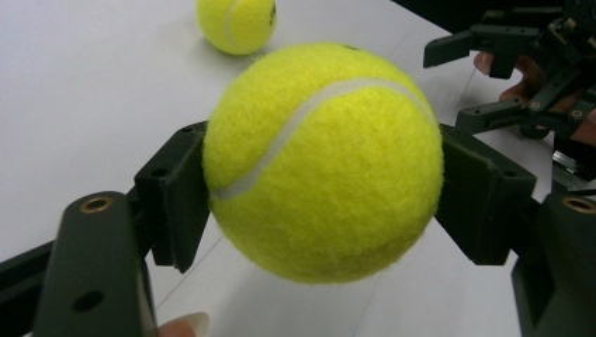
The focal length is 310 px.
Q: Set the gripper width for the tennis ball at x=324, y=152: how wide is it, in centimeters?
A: 6.3 cm or so.
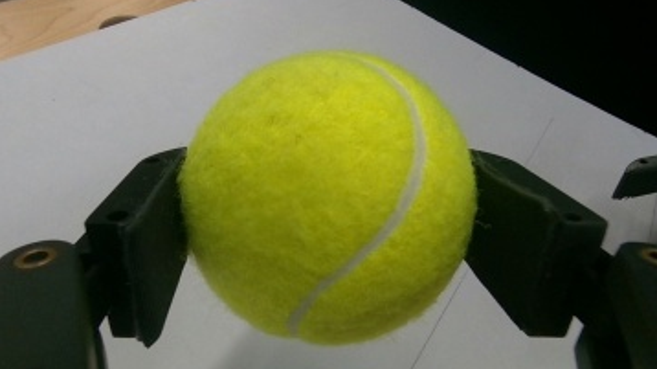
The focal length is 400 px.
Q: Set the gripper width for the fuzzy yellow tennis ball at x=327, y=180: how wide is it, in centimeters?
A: 6.5 cm or so.
